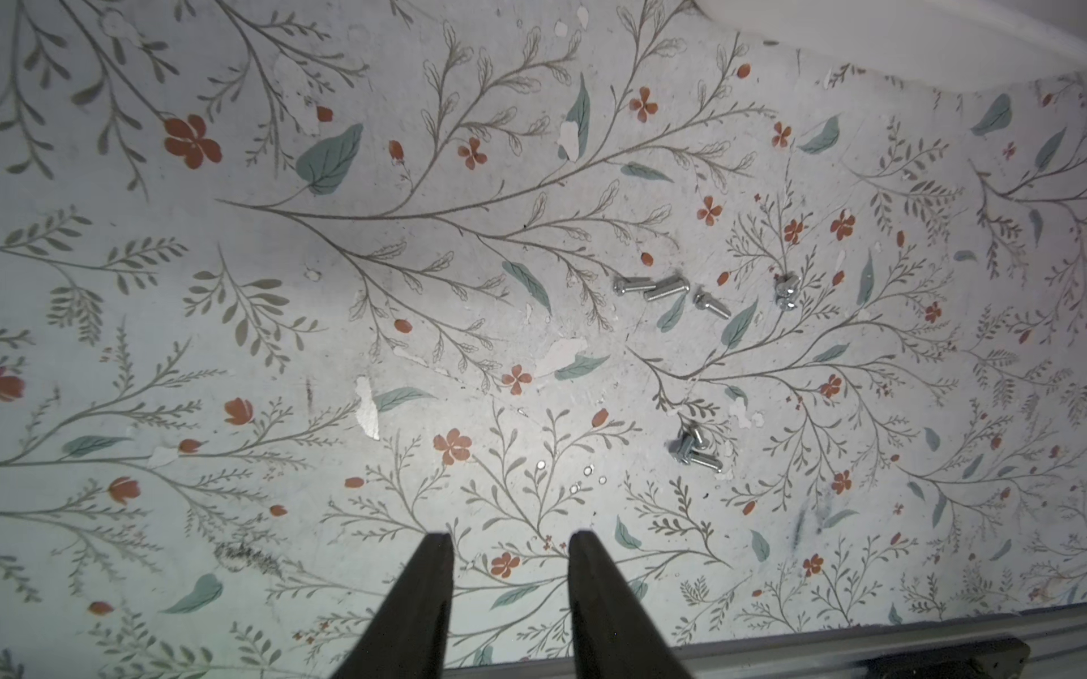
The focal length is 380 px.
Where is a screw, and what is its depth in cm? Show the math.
Location: (673, 286)
Opposite edges: (644, 294), (688, 282)
Size in the image = √((688 − 644)² + (294 − 282)²) = 46 px
Actual size ≈ 2.4 cm
Distance from the camera = focal length × actual size ÷ size in the image = 380 × 2.4 ÷ 46 = 19.8 cm
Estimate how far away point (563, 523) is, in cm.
22.0
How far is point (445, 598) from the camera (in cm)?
8.8
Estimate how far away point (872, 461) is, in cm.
26.8
